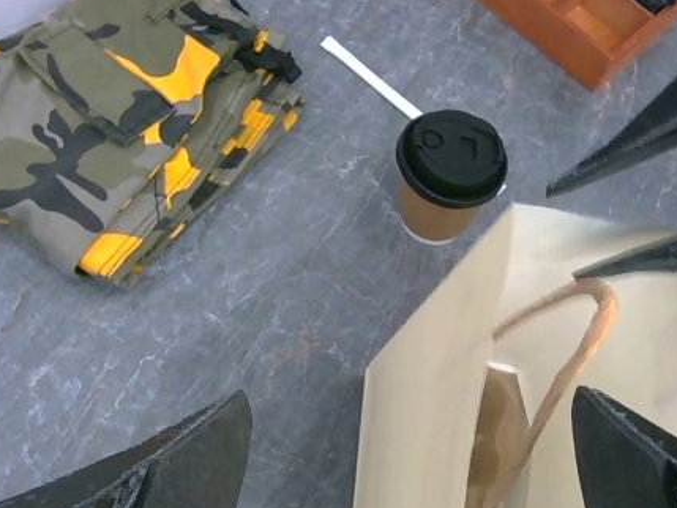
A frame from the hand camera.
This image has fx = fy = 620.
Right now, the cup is 14 in from the gripper tips.
